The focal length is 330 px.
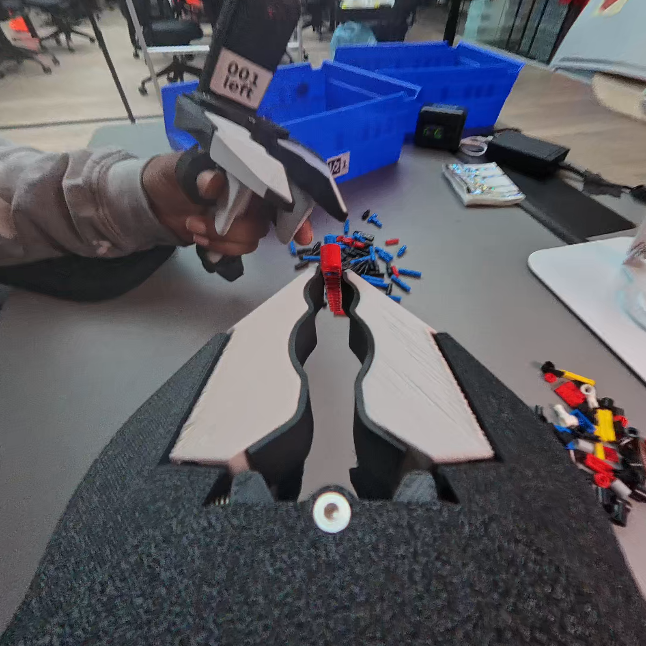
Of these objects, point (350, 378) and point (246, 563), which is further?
point (350, 378)

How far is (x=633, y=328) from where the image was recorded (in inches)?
10.96

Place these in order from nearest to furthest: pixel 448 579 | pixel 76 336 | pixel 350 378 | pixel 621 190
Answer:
pixel 448 579 < pixel 350 378 < pixel 76 336 < pixel 621 190

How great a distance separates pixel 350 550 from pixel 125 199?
0.302 metres

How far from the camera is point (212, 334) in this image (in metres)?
0.288

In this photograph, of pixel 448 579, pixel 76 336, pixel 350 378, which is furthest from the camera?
pixel 76 336

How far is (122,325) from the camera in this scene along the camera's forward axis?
0.973 ft

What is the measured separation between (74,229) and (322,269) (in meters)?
0.281

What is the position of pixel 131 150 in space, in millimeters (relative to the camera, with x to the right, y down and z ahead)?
(-317, -288, 537)

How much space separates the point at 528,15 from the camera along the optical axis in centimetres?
392.1

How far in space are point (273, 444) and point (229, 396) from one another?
0.056 ft

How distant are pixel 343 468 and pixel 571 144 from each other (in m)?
3.028

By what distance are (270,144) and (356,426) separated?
21.5cm

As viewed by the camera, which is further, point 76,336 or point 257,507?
point 76,336

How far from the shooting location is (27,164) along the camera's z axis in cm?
28.2

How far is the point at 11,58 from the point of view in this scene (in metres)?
3.363

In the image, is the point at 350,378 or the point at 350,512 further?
the point at 350,378

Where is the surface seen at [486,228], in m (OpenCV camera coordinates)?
(0.200, -0.117, 0.386)

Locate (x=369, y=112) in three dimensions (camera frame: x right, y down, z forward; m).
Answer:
(0.059, -0.268, 0.396)

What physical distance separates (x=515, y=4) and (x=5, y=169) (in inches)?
246.55

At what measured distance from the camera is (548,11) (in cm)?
368.8

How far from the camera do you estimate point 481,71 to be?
0.513m

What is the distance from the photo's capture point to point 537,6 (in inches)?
148.99
